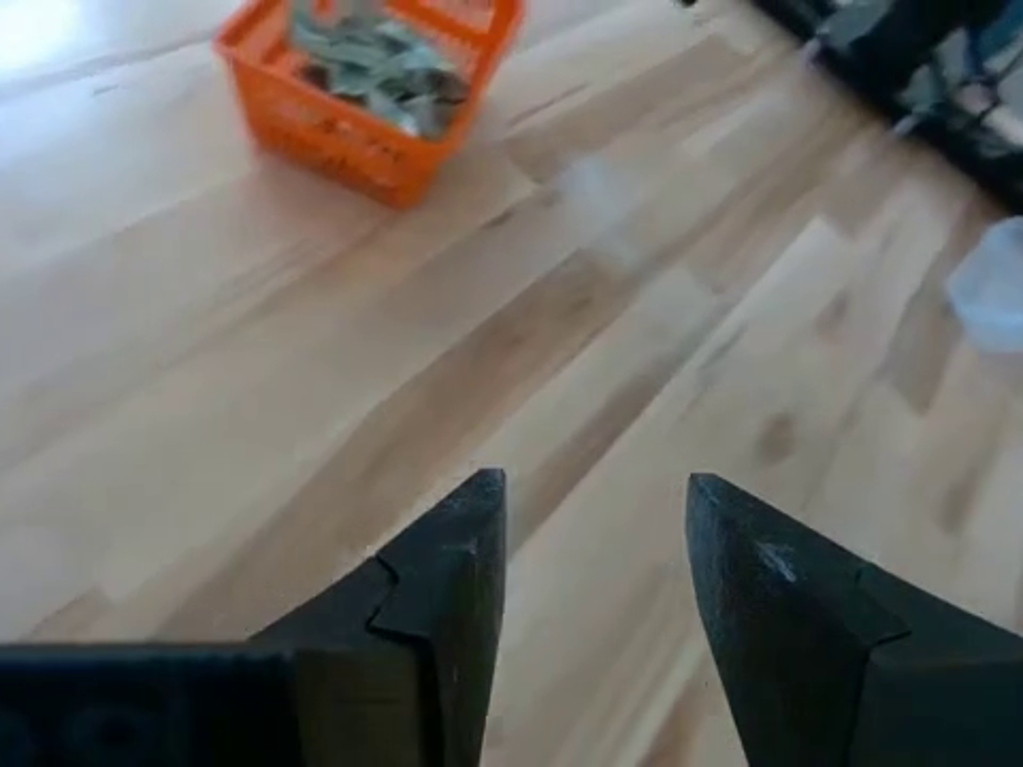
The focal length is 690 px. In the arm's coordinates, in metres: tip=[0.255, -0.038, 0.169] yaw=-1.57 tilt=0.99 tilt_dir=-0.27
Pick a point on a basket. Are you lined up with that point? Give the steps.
Basket: pixel (307, 126)
Going straight down, the gripper lands at: (390, 696)
Error right in the image ≈ -0.076 m
Error up in the image ≈ 0.237 m
Image right, in the arm's axes = (cos(yaw), sin(yaw)) = (cos(-1.57), sin(-1.57)) = (0.001, -1.000)
Image up, in the arm's axes = (-sin(yaw), cos(yaw)) = (1.000, 0.001)
Move = error right × image right + error up × image up = -0.076 × (0.001, -1.000) + 0.237 × (1.000, 0.001) = (0.237, 0.076) m
New position = tip + move = (0.255, -0.038) + (0.237, 0.076) = (0.492, 0.038) m
Distance to move = √(0.237² + 0.076²) = 0.249 m
Lined up (within 0.02 m)? 0.249 ≥ 0.02, so no
